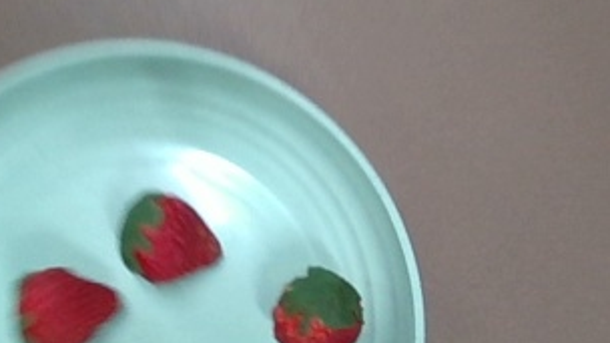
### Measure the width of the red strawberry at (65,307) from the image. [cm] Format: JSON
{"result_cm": 2.9}

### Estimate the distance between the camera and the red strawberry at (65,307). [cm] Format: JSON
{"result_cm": 26.6}

